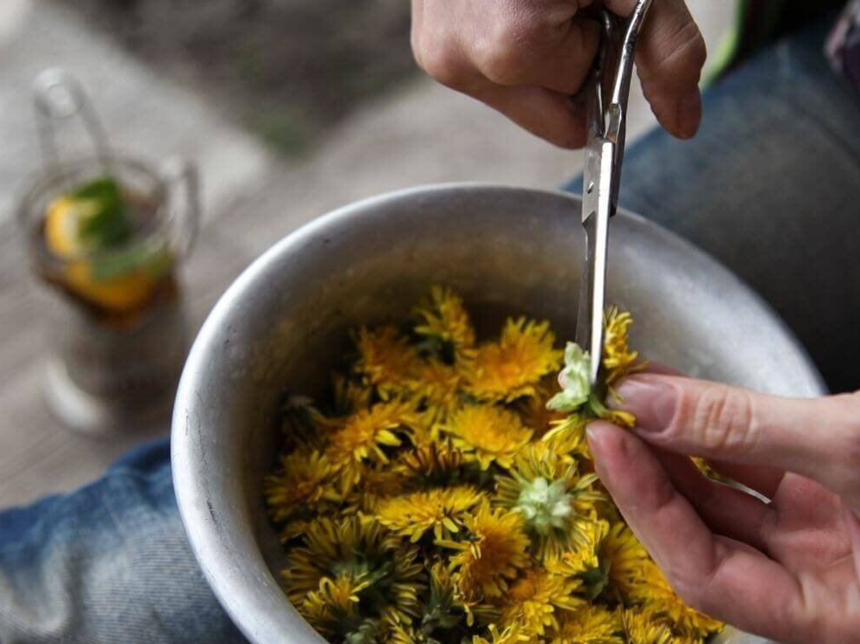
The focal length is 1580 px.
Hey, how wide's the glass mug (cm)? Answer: Approx. 7.4 cm.
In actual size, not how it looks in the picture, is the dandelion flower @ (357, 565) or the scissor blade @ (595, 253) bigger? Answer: The scissor blade.
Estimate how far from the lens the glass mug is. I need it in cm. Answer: Approx. 74.4 cm.
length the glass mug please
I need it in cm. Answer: Approx. 13.5 cm.
